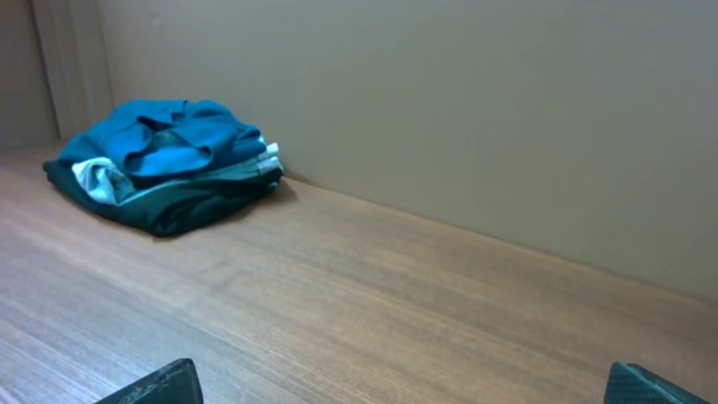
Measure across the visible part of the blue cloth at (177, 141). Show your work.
Physical span ~ 26.8 cm
Edge pixels: (71, 141), (262, 141)
Span in the image = 262 - 71 = 191 px
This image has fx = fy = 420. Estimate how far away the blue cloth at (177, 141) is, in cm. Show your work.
Distance from the camera = focal length * physical span / span in the image = 420 * 26.8 / 191 = 58.9 cm
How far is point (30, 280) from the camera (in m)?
0.42
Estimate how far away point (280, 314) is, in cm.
41.6
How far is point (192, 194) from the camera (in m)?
0.56
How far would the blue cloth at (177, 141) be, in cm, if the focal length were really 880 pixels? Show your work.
Distance from the camera = focal length * physical span / span in the image = 880 * 26.8 / 191 = 123.5 cm
